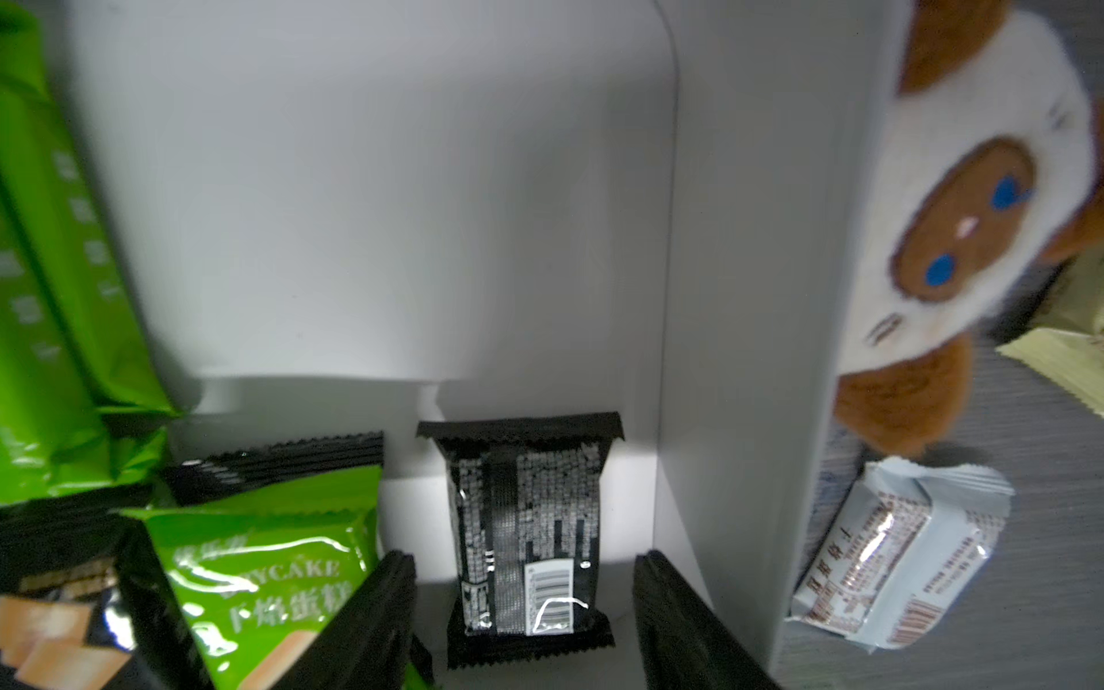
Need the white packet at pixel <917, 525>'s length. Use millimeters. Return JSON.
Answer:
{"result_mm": 69}
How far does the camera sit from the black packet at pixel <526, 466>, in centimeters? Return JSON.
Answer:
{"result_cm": 10.0}
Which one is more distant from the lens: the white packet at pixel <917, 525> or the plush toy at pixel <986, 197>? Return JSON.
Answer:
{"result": "white packet"}
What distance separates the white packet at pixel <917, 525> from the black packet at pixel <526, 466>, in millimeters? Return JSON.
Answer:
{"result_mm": 131}
